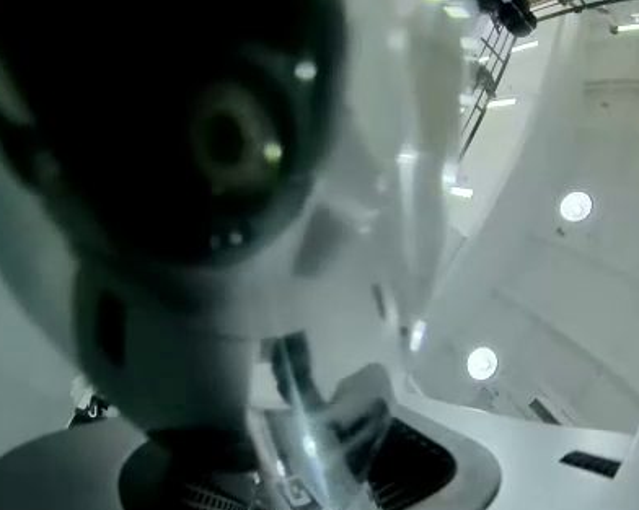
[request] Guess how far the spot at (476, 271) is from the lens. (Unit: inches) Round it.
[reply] 182
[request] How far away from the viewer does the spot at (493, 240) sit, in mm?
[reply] 4438
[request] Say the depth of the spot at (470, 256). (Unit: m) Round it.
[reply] 4.57
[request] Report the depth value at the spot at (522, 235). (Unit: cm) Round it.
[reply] 431
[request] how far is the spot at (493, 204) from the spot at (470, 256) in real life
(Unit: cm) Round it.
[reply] 113
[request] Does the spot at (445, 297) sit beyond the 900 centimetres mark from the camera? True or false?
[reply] false
